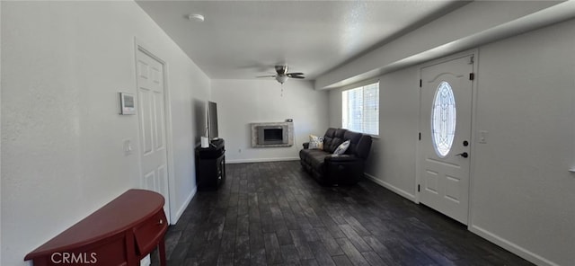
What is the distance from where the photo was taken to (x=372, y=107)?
16.5 feet

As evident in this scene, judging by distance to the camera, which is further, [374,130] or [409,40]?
[374,130]

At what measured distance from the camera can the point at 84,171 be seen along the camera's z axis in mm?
1465

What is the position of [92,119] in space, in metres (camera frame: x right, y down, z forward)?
(-1.26, -0.08, 1.56)

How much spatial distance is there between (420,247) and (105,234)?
2.70 m

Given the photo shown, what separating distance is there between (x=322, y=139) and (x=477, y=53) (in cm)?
402

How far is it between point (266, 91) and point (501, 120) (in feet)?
17.7

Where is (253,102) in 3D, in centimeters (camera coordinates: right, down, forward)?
(-97, -86, 692)

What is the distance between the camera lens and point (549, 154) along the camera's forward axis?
82.7 inches

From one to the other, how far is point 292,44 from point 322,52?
0.71 metres

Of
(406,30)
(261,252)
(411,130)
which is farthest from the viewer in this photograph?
(411,130)

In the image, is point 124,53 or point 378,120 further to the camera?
point 378,120

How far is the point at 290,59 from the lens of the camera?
4.46m

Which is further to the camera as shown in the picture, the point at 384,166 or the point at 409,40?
the point at 384,166

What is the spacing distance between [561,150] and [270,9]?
9.27 ft

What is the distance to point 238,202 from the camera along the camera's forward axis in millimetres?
3836

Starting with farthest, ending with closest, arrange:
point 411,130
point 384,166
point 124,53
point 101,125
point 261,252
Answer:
point 384,166 > point 411,130 > point 261,252 > point 124,53 > point 101,125

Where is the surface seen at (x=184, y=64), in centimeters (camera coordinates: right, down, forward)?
(-163, -109, 380)

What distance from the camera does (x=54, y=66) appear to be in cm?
126

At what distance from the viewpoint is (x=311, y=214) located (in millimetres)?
3371

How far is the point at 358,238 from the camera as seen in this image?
8.81ft

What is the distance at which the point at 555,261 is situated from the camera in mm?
2064

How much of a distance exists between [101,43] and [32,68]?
0.65 metres
